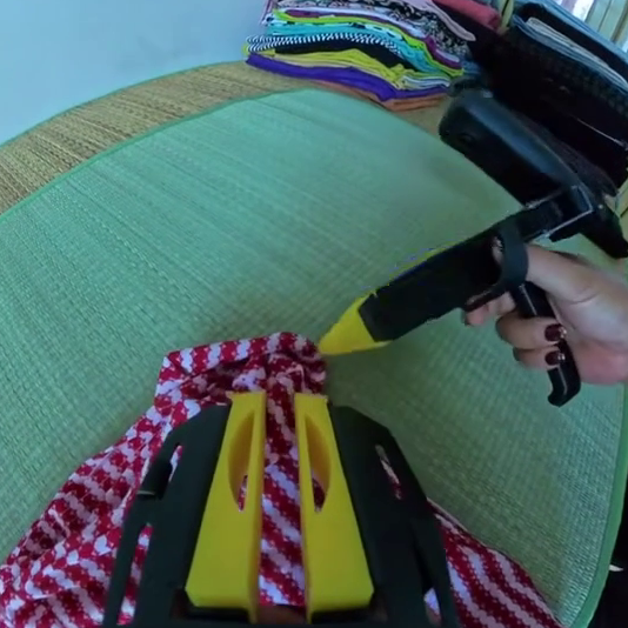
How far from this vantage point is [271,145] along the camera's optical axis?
0.446 m

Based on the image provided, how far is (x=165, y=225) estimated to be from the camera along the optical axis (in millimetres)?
317

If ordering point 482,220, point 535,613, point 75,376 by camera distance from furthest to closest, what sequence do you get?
point 482,220, point 75,376, point 535,613

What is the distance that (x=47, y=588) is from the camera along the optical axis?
10.1 centimetres

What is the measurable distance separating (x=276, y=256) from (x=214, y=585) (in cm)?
28.3

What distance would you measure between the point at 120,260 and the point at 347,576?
0.313 meters

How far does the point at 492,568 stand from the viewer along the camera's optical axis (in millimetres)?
140

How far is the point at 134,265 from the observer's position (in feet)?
0.918

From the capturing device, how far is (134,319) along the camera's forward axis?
246 mm

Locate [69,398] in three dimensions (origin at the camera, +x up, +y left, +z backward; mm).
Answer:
(-51, 180, -197)

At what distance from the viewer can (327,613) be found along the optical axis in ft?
0.156

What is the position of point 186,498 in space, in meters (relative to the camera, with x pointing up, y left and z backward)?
(-0.044, 0.032, -0.069)

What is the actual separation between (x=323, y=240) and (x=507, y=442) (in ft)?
0.819

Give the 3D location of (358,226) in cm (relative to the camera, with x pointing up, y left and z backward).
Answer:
(9.6, -4.8, -36.2)

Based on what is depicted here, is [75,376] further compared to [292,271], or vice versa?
[292,271]

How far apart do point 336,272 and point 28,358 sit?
280 millimetres

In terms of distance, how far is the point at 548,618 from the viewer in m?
0.113

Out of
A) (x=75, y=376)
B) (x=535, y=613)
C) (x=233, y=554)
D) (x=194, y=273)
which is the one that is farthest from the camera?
(x=194, y=273)

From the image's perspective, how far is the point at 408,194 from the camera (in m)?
0.427

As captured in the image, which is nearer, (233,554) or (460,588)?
(233,554)

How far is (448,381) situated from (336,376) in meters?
0.096

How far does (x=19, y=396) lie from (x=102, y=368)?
77 mm

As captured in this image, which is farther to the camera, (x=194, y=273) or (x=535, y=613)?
(x=194, y=273)
